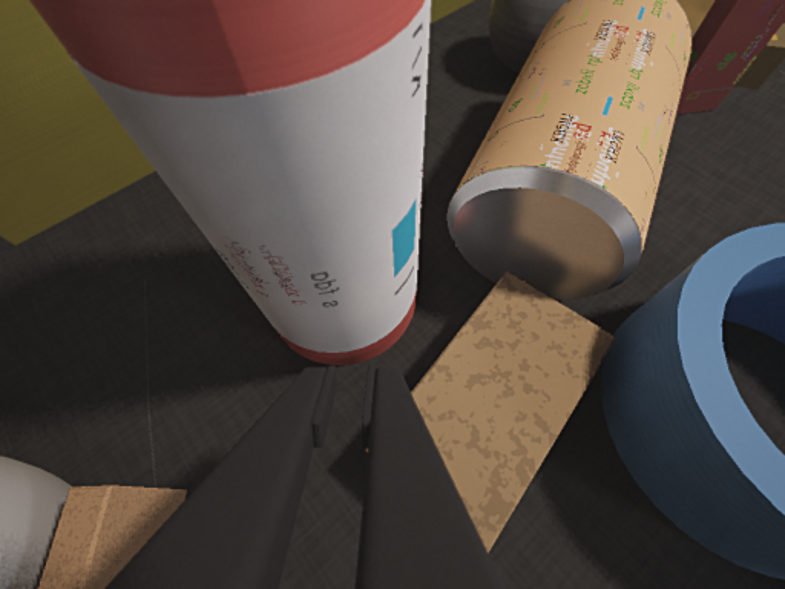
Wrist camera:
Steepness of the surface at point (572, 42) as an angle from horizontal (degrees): 27 degrees
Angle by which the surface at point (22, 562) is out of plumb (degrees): 4 degrees
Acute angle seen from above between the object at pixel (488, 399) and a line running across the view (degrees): 51 degrees
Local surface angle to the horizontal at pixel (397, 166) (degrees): 90 degrees
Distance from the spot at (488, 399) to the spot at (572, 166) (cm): 7.4 cm
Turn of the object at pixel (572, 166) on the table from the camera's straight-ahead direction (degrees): 29 degrees
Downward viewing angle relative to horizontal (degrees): 62 degrees
